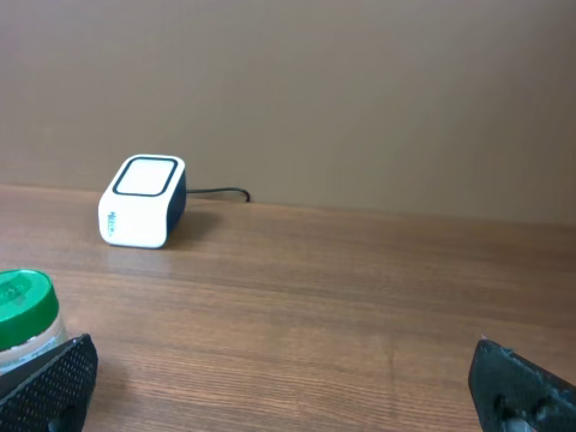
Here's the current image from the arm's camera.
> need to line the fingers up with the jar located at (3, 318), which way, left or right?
left
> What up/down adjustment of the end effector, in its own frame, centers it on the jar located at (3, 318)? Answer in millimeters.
down: 95 mm
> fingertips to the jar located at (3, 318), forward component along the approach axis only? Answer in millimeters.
127 mm
